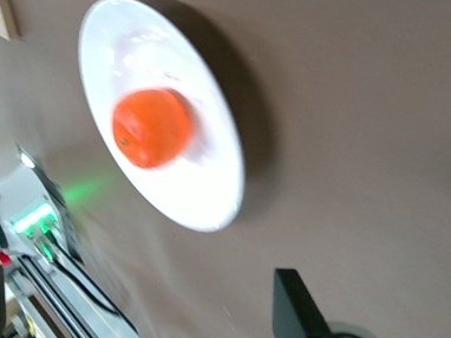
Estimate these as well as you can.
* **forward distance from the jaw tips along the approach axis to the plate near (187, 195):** 26.8 cm.
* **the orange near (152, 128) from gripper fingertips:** 22.4 cm.
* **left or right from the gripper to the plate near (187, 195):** Right.
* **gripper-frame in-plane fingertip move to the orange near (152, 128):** 0.4 cm left; 2.0 cm up.
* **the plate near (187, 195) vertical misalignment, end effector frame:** 5.1 cm down.
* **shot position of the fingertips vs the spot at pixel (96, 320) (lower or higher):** Higher.
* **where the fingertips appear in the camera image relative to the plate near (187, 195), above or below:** Below.
